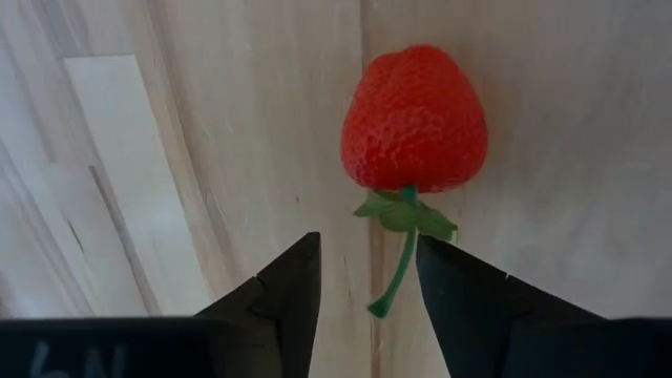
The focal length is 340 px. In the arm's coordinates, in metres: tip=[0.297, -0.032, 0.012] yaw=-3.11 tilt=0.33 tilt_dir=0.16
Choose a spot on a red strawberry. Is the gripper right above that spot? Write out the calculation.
Red strawberry: at (414, 119)
Spot straight below the gripper: (387, 215)
Gap right in the picture ≈ 0.011 m
Gap up in the picture ≈ 0.045 m
Picture right, in the arm's axes = (cos(yaw), sin(yaw)) = (cos(-3.11), sin(-3.11)) = (-1.000, -0.032)
Picture up, in the arm's axes = (-sin(yaw), cos(yaw)) = (0.032, -1.000)
Move = gap right × picture right + gap up × picture up = 0.011 × (-1.000, -0.032) + 0.045 × (0.032, -1.000) = (-0.010, -0.045) m
Target = tip + move = (0.297, -0.032) + (-0.010, -0.045) = (0.287, -0.077) m
Length of the move = √((-0.010)² + (-0.045)²) = 0.046 m
Lined up (within 0.02 m)? 0.046 ≥ 0.02, so no
